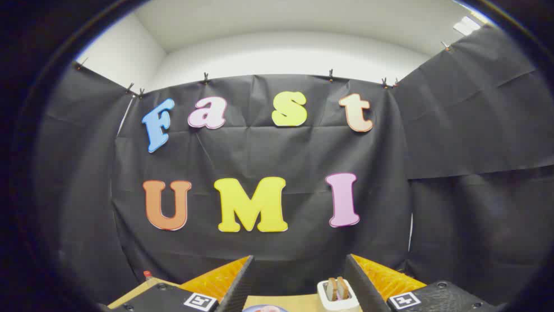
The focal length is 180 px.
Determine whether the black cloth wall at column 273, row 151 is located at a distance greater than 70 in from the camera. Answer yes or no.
No.

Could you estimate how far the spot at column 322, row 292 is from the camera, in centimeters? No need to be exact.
It's 42 cm away.

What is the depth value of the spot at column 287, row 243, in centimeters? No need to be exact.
It's about 75 cm away.

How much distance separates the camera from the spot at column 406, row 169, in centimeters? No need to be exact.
Its depth is about 75 cm.

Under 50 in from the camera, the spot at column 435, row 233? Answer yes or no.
Yes.

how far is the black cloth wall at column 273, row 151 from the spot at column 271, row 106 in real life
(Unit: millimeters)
The distance is about 297 mm.

